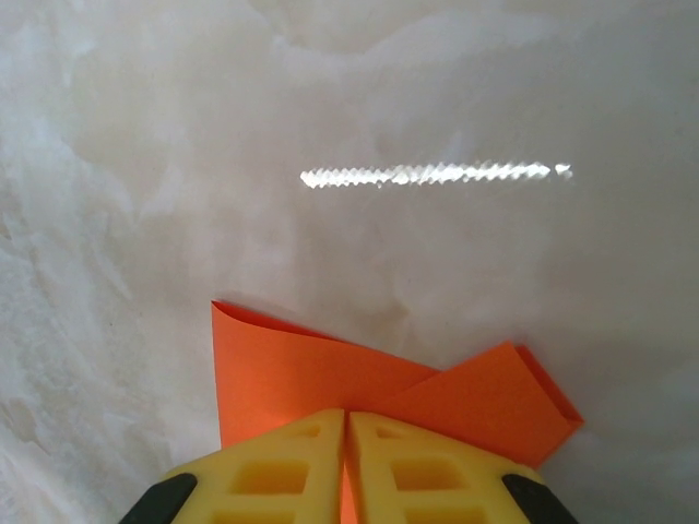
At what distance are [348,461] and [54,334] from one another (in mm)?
131

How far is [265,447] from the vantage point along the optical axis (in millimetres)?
72

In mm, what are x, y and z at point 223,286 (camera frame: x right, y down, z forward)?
(-29, 5, 98)

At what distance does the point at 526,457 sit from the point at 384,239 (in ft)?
0.138

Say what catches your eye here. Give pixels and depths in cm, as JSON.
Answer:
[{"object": "paper", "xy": [285, 372], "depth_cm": 9.0}]

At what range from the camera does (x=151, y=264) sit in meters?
0.110

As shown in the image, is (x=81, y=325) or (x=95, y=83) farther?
(x=81, y=325)

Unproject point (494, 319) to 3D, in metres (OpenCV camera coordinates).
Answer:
(0.022, 0.008, 0.067)

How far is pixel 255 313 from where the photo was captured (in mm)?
95

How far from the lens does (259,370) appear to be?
94mm

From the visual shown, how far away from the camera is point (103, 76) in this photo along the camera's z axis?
0.322 feet

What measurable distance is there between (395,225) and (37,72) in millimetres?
108

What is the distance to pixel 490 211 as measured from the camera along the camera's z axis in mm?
62

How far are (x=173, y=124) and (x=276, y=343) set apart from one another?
2.02 inches

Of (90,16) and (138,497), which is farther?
(138,497)

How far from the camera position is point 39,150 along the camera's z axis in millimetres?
122

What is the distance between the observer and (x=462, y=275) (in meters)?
0.067

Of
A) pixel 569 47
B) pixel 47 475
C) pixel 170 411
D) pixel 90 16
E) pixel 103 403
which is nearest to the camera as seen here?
pixel 569 47
